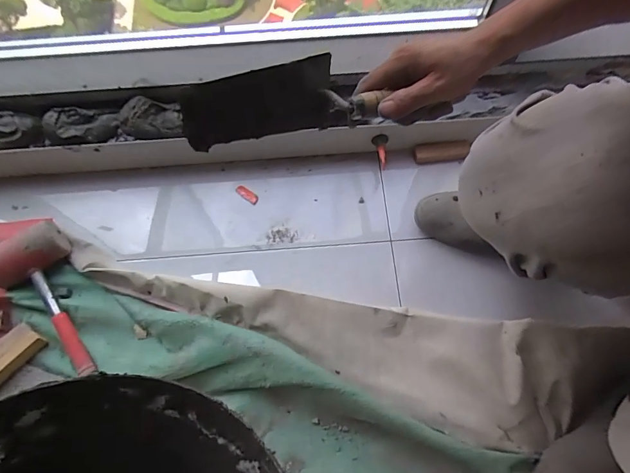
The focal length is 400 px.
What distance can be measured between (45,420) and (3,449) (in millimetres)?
36

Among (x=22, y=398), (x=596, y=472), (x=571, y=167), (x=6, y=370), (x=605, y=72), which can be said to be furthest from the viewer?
(x=605, y=72)

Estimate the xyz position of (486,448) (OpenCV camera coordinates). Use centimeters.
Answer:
(24.9, 30.9, 57.5)

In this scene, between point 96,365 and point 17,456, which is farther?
point 96,365

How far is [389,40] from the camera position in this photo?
2.557 feet

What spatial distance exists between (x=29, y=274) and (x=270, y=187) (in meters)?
0.446

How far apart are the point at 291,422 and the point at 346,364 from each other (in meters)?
0.123

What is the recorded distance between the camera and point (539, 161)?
25.7cm

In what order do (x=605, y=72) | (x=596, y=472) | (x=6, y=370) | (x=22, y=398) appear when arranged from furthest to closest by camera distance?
1. (x=605, y=72)
2. (x=6, y=370)
3. (x=596, y=472)
4. (x=22, y=398)

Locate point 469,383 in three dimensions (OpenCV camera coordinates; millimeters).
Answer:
(238, 226, 609)

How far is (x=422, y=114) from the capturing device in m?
0.475

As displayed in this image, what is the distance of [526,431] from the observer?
1.922 feet

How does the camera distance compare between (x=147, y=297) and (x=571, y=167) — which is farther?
(x=147, y=297)

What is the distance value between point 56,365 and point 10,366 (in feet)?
0.204

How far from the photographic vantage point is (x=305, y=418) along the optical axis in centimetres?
61.3

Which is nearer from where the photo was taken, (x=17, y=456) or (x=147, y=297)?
(x=17, y=456)

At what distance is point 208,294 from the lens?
64.1 cm

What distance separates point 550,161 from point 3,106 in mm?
915

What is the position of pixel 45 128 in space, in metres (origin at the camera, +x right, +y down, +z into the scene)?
(-0.494, -0.198, 0.727)

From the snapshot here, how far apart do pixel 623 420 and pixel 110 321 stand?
30.15 inches

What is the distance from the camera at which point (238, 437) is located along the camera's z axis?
1.272ft

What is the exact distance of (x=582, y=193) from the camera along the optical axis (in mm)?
234

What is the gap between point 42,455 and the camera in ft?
1.265
